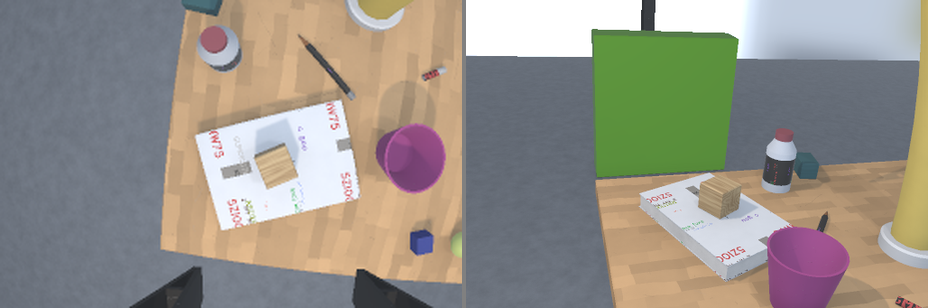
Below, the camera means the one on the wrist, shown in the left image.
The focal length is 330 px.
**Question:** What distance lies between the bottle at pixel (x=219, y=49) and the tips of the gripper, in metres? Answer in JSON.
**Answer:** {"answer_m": 0.283}

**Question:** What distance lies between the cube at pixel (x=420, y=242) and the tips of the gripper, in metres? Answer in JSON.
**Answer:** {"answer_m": 0.401}

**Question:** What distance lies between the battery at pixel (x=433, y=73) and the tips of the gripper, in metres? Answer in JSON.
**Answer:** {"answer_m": 0.437}

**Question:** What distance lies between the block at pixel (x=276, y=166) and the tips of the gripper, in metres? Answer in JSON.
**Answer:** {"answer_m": 0.268}

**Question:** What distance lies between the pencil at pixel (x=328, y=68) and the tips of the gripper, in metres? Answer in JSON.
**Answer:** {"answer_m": 0.366}

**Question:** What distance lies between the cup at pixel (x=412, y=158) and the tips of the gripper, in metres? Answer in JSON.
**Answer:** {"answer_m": 0.396}

